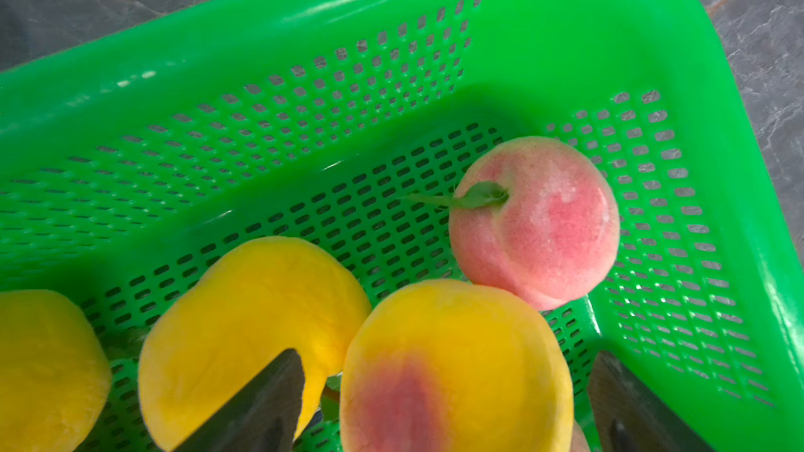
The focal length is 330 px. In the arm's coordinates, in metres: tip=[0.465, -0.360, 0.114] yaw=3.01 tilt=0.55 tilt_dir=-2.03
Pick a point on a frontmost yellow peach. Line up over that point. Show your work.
Frontmost yellow peach: at (458, 393)
Where the gripper would land: (441, 369)
Offset right in the image ≈ 0.003 m
Offset up in the image ≈ -0.002 m
Image right, in the arm's axes = (cos(yaw), sin(yaw)) = (cos(3.01), sin(3.01)) = (-0.991, 0.131)
Image up, in the arm's axes = (-sin(yaw), cos(yaw)) = (-0.131, -0.991)
Move = offset right * image right + offset up * image up = 0.003 * (-0.991, 0.131) + (-0.002) * (-0.131, -0.991) = (-0.003, 0.002) m
Goal = tip + move = (0.465, -0.360) + (-0.003, 0.002) = (0.462, -0.358) m
Distance to move = sqrt((-0.003)^2 + 0.002^2) = 0.004 m
Lined up already (within 0.02 m)? 0.004 < 0.02, so yes
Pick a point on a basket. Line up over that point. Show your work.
Basket: at (323, 93)
Where the gripper would land: (441, 369)
Offset right in the image ≈ -0.038 m
Offset up in the image ≈ 0.083 m
Image right, in the arm's axes = (cos(yaw), sin(yaw)) = (cos(3.01), sin(3.01)) = (-0.991, 0.131)
Image up, in the arm's axes = (-sin(yaw), cos(yaw)) = (-0.131, -0.991)
Move = offset right * image right + offset up * image up = -0.038 * (-0.991, 0.131) + 0.083 * (-0.131, -0.991) = (0.027, -0.087) m
Goal = tip + move = (0.465, -0.360) + (0.027, -0.087) = (0.492, -0.447) m
Distance to move = sqrt(0.027^2 + (-0.087)^2) = 0.091 m
Lined up already (within 0.02 m)? 0.091 >= 0.02, so no
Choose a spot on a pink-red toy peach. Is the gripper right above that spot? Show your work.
Pink-red toy peach: at (535, 244)
Where the gripper would land: (441, 369)
Offset right in the image ≈ 0.039 m
Offset up in the image ≈ 0.030 m
Image right, in the arm's axes = (cos(yaw), sin(yaw)) = (cos(3.01), sin(3.01)) = (-0.991, 0.131)
Image up, in the arm's axes = (-sin(yaw), cos(yaw)) = (-0.131, -0.991)
Move = offset right * image right + offset up * image up = 0.039 * (-0.991, 0.131) + 0.030 * (-0.131, -0.991) = (-0.043, -0.025) m
Goal = tip + move = (0.465, -0.360) + (-0.043, -0.025) = (0.422, -0.385) m
Distance to move = sqrt((-0.043)^2 + (-0.025)^2) = 0.050 m
Lined up (within 0.02 m)? 0.050 >= 0.02, so no
